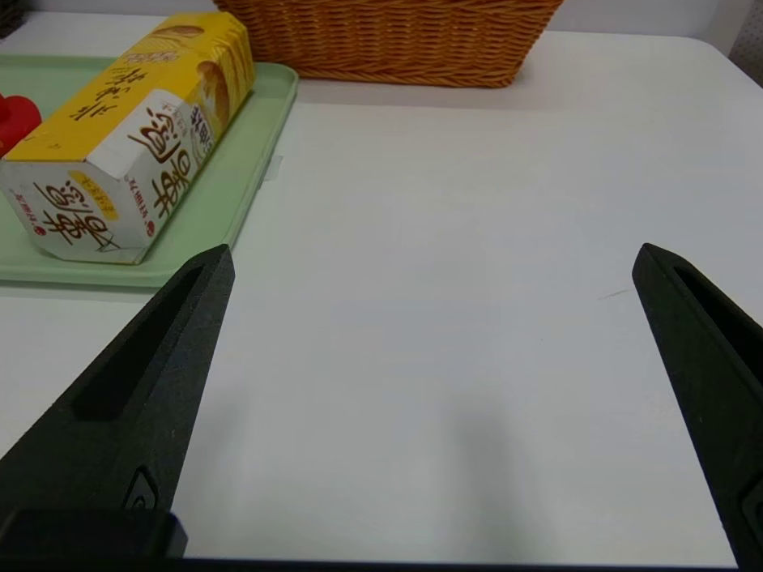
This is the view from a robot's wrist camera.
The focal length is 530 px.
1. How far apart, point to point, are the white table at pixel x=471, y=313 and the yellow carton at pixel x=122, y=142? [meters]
About 0.184 meters
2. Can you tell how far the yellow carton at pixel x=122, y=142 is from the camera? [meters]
About 0.245 meters
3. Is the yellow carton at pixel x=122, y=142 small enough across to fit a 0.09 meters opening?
Yep
